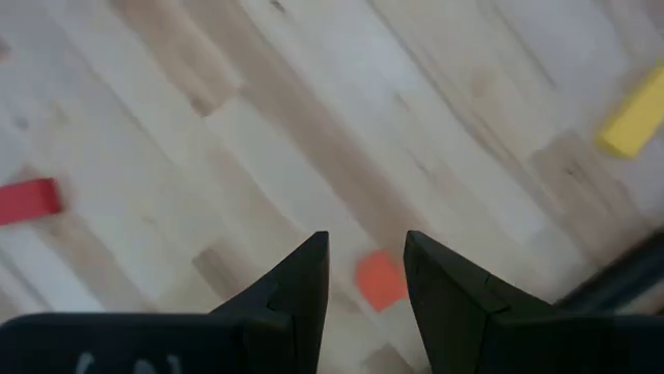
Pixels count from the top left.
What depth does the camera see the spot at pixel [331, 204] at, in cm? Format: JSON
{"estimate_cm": 27.2}
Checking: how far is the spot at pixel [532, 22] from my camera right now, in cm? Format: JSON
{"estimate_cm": 25.1}
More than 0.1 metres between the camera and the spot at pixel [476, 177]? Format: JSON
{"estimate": true}
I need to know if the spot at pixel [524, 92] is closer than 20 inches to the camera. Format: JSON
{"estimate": true}
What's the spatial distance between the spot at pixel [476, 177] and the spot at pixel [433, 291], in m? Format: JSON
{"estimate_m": 0.207}
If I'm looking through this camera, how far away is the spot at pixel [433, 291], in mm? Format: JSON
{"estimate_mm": 81}
